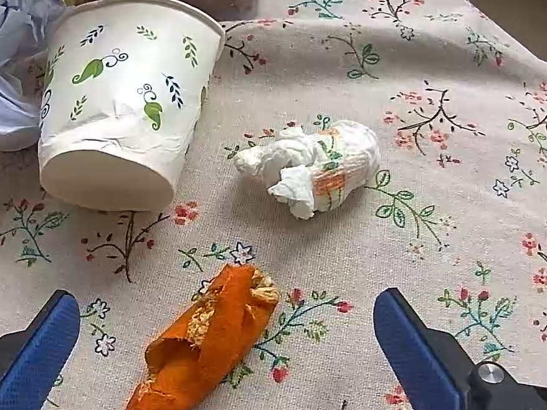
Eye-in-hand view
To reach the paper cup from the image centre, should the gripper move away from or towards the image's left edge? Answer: Towards
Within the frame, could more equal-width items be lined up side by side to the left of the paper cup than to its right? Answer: No
